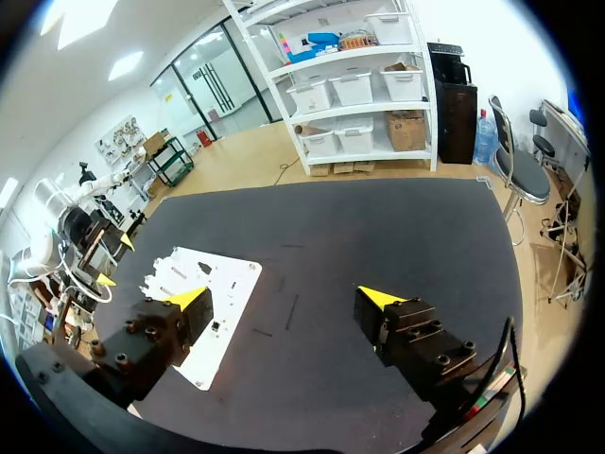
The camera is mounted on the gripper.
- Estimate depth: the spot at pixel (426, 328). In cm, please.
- I'd estimate 6.1cm.
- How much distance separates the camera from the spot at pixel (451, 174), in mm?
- The camera is 1114mm from the spot at pixel (451, 174).
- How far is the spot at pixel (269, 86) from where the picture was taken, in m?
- Roughly 1.220m from the viewpoint.
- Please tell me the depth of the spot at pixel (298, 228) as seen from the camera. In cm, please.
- Around 38.8cm.
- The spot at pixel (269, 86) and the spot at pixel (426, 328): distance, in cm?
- Close to 156.6cm.
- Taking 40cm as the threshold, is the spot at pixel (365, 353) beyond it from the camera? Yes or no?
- No
